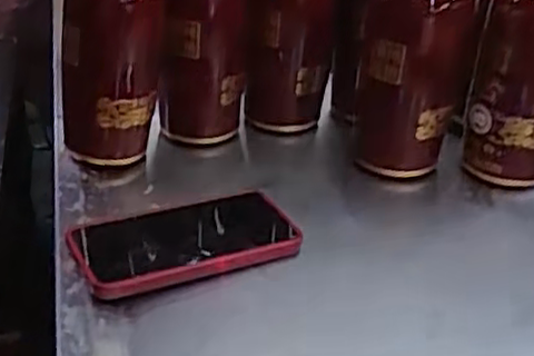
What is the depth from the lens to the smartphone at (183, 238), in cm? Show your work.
Edge pixels: (77, 267), (296, 223)
Actual size parallel to the image plane: about 17.2 cm
Apparent size = sqrt((296 - 77)^2 + (267 - 223)^2) = 223 px
Focal length: about 780 px
Depth = focal length * actual size / apparent size = 780 * 17.2 / 223 = 60.2 cm
